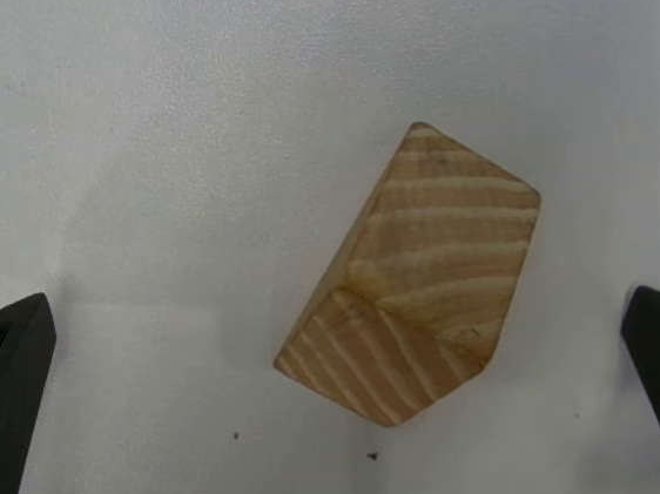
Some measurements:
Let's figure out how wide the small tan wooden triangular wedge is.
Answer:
About 26 millimeters.
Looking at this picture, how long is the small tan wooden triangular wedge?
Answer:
About 47 millimeters.
